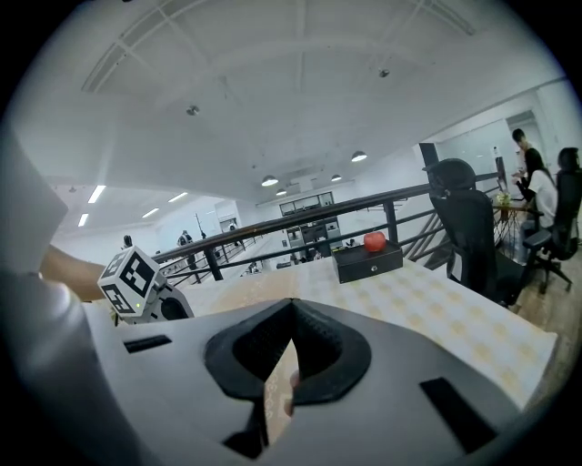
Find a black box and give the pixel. 367,259
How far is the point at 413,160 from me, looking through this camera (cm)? Around 321 centimeters.
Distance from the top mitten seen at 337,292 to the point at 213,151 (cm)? This photo doesn't show any top mitten.
